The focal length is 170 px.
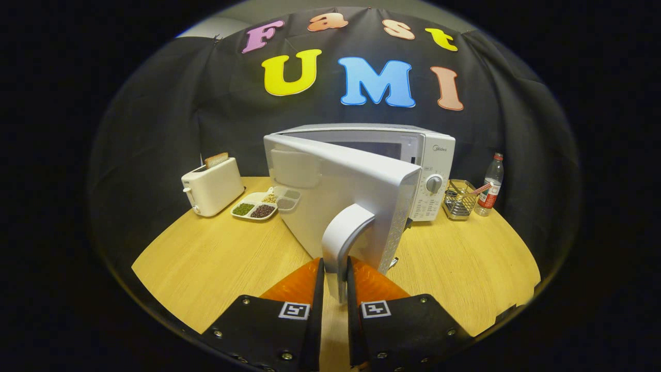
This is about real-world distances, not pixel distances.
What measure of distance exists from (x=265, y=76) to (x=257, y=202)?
71.7 cm

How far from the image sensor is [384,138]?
30.3 cm

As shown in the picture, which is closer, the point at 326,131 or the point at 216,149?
the point at 326,131

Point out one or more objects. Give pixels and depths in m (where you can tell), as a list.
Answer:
- plastic bottle (490,186)
- wire basket (458,198)
- wooden table (206,268): 0.251 m
- white microwave (428,155): 0.286 m
- white toaster (212,185): 0.435 m

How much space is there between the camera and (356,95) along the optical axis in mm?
638

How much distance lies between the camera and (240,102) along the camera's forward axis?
0.651 m

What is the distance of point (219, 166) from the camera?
18.18 inches

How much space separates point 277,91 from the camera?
64.1 centimetres

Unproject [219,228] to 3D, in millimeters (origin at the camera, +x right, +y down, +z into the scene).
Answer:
(-338, 119, 396)

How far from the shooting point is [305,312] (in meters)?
0.062

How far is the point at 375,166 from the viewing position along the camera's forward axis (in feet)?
0.363

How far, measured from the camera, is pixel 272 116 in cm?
70.1

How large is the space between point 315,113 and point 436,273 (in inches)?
31.25

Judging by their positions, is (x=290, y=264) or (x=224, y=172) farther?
(x=224, y=172)

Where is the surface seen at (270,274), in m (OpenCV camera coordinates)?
(-0.121, 0.173, 0.264)

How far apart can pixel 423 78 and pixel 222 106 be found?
1043mm

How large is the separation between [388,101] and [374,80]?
132 mm

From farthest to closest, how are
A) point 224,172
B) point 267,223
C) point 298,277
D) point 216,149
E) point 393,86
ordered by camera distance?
point 216,149, point 393,86, point 224,172, point 267,223, point 298,277
